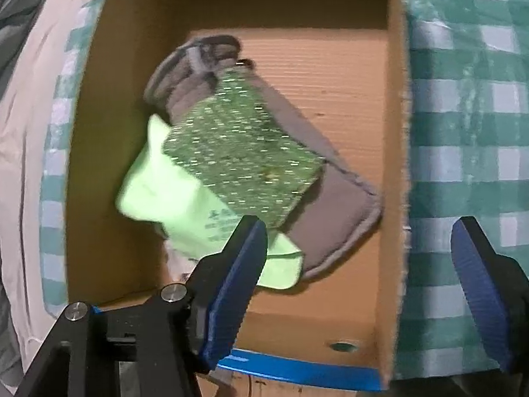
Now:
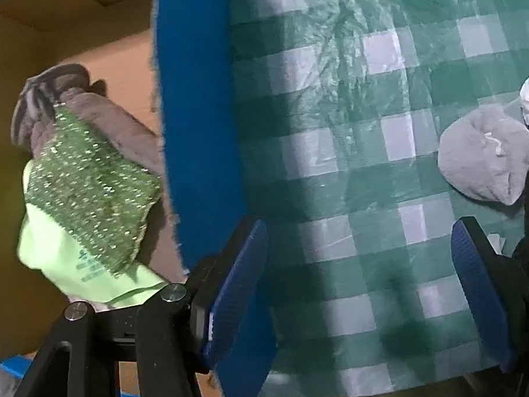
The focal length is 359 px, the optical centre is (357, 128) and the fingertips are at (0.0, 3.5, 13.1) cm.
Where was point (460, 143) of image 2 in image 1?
out of view
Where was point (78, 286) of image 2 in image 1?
[199, 244]
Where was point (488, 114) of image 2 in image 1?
out of view
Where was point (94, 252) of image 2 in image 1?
[240, 213]
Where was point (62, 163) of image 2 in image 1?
[217, 124]
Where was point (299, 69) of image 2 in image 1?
[443, 96]
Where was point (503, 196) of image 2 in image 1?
out of view
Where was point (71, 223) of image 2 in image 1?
[220, 182]
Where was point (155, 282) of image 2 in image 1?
[290, 250]
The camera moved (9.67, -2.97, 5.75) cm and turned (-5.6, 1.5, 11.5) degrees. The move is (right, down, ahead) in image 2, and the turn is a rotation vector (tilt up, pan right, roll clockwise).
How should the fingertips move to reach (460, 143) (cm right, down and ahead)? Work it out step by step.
In image 1: out of view, so can't triangulate
Estimated depth ≈ 20.6 cm
Right of the camera ≈ 6.1 cm
Down from the camera ≈ 0.9 cm
Offset = (right, down, depth) - fingertips = (6.1, 0.9, 20.6) - (0.0, 3.5, 13.1) = (6.1, -2.6, 7.5) cm
Is that point where the fingertips would close? no
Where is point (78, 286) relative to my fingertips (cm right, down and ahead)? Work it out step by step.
In image 1: (199, 244)
Lens distortion: too large to triangulate
Estimated depth ≈ 18.0 cm
Right of the camera ≈ -20.0 cm
Down from the camera ≈ 11.3 cm
Offset = (right, down, depth) - fingertips = (-20.0, 11.3, 18.0) - (0.0, 3.5, 13.1) = (-20.0, 7.8, 4.9) cm
Is that point where the fingertips would close? no
